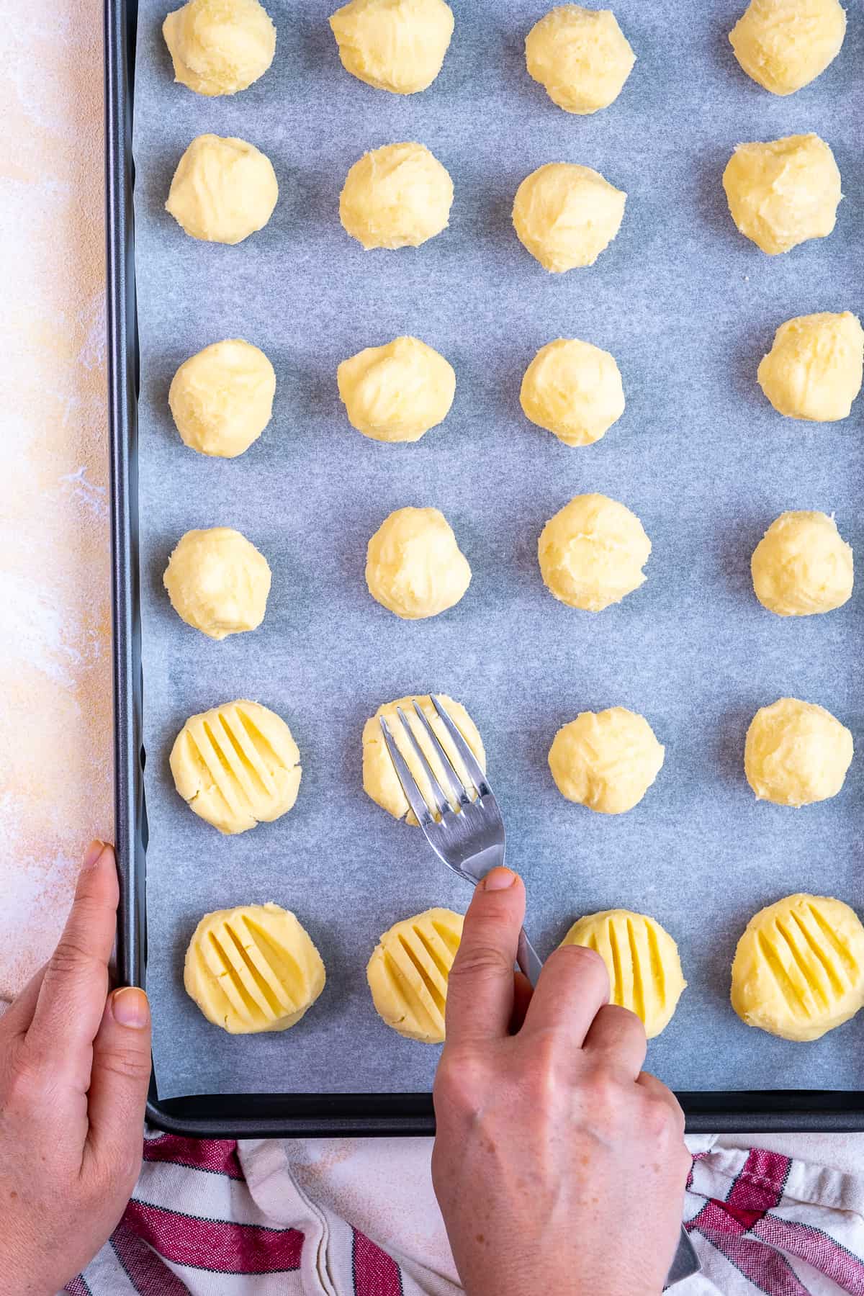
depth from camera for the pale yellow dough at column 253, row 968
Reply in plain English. The camera sees the pale yellow dough at column 253, row 968 at a depth of 0.515 meters.
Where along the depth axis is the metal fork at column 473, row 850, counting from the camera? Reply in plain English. The camera sees the metal fork at column 473, row 850 at a depth of 0.497 meters.
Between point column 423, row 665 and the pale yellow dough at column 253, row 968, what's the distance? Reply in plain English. The real-world distance between point column 423, row 665 and the pale yellow dough at column 253, row 968 is approximately 0.105 meters.
